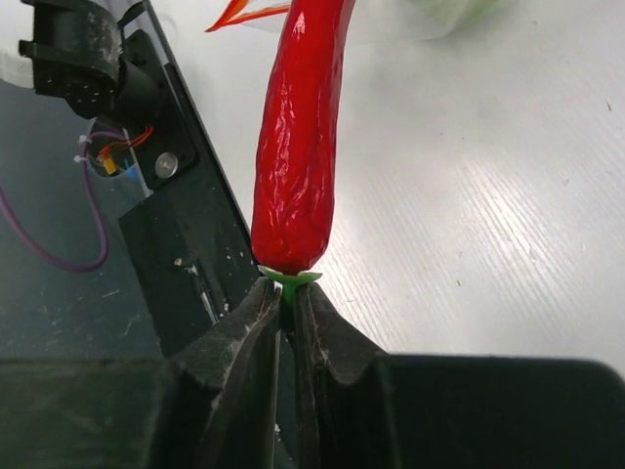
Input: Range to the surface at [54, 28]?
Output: 0.339 m
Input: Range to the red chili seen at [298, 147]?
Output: 0.128 m
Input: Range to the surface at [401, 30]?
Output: 0.385 m
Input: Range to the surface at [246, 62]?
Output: 0.443 m
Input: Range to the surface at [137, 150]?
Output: 0.472 m
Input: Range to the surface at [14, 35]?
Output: 0.323 m
